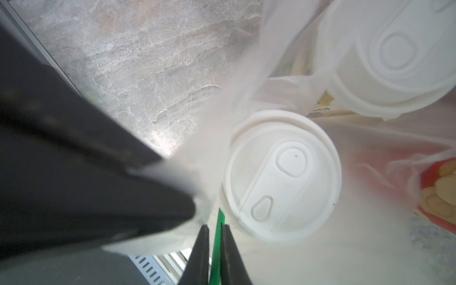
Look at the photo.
- Can you work out the 3D position of the white lid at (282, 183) relative to the camera? Please use x right, y down, z forward and give the numbers in inches.
= (1.7, 1.0, 4.3)
- Express the location of the green straw relative to the camera as a 3D vector in inches, with the axes being x right, y down, z forward.
= (-0.1, 2.2, 3.0)
